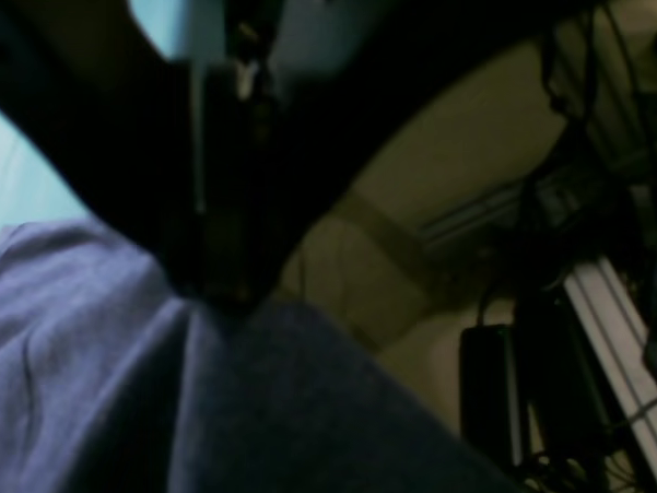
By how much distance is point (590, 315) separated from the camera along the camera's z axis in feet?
2.687

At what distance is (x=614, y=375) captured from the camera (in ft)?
2.516

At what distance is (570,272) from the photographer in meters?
0.862

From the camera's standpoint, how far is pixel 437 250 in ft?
3.488

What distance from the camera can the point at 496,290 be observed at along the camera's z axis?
0.968 metres

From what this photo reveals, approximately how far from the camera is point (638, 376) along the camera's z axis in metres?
0.754

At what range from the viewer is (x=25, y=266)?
29.5 centimetres

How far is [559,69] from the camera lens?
82.6 centimetres

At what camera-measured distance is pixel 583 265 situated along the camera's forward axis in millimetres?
858
